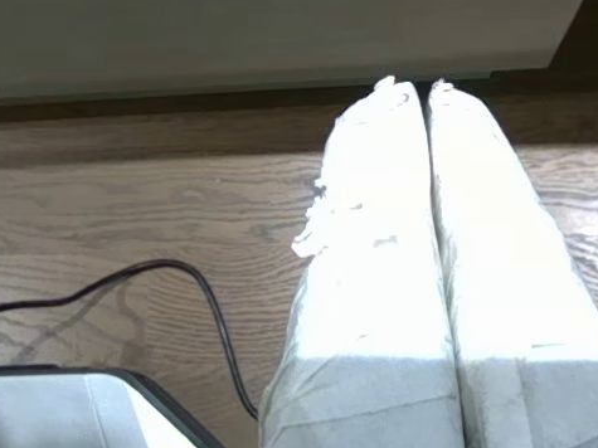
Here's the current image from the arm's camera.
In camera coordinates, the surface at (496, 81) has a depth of 0.932 m.
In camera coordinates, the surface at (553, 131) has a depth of 0.914 m.
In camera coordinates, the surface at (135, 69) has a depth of 0.829 m.
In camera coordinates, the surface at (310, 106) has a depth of 0.956 m.
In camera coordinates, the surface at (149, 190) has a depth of 0.960 m.
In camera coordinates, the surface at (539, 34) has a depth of 0.756 m.
